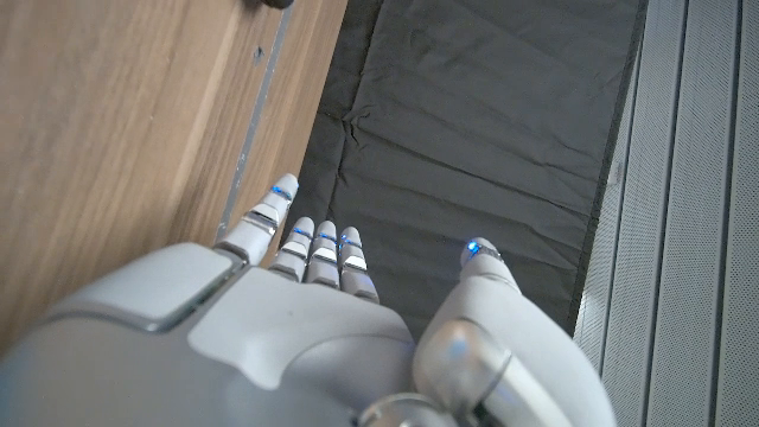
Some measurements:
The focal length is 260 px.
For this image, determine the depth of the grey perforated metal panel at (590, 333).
~140.4cm
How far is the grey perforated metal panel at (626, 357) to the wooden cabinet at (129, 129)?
~180.9cm
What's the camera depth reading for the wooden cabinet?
~12.5cm
